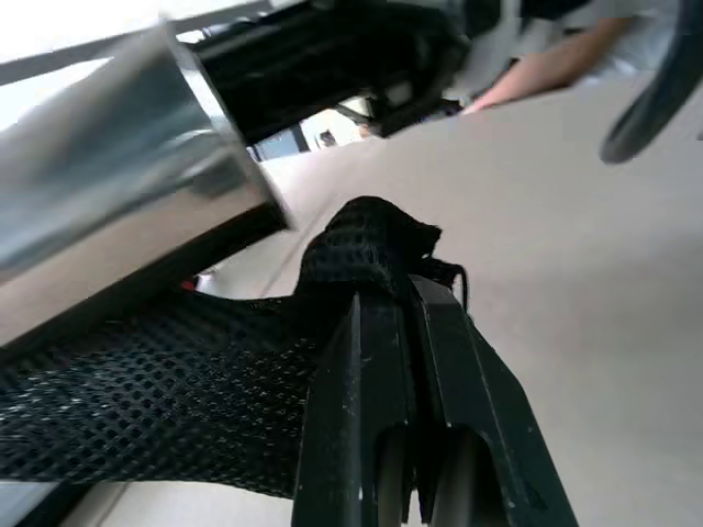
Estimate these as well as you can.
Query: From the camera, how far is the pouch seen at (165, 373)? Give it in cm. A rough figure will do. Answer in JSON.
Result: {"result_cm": 10}
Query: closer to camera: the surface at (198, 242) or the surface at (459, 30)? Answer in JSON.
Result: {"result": "surface at (198, 242)"}
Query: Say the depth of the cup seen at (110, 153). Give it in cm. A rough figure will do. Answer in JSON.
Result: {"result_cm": 8}
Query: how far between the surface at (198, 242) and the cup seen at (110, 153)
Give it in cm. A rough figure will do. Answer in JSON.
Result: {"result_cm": 2}
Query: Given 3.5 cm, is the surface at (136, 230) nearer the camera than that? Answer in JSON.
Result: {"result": false}
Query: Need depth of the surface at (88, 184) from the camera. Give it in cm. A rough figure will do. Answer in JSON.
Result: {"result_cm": 8}
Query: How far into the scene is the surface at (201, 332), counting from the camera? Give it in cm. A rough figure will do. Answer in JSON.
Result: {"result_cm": 10}
